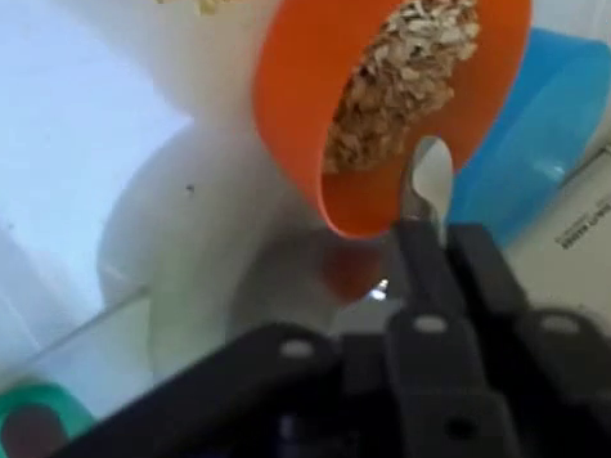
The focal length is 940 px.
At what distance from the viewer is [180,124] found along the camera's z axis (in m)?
0.323

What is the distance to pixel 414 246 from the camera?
0.511ft

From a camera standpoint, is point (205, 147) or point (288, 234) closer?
point (205, 147)

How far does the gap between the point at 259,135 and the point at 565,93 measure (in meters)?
0.193

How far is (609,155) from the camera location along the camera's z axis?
2.223 feet

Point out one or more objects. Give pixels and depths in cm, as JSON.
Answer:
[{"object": "orange plastic bowl", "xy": [314, 26], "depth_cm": 31.2}]

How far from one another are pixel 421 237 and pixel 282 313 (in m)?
0.222

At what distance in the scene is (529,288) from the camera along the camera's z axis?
0.589m

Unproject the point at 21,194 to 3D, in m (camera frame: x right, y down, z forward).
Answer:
(-0.088, -0.011, 0.288)

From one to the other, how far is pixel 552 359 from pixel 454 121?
27.9 cm

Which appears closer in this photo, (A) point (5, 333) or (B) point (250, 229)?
(A) point (5, 333)

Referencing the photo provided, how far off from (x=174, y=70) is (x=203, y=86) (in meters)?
0.018

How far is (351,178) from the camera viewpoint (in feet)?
1.263

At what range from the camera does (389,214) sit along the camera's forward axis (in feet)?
1.259

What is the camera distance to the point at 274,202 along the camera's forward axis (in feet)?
1.298

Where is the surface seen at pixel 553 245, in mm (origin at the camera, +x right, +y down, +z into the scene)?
(157, 10, 609)

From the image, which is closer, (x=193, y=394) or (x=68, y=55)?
(x=193, y=394)

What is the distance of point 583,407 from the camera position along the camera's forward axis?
0.348ft
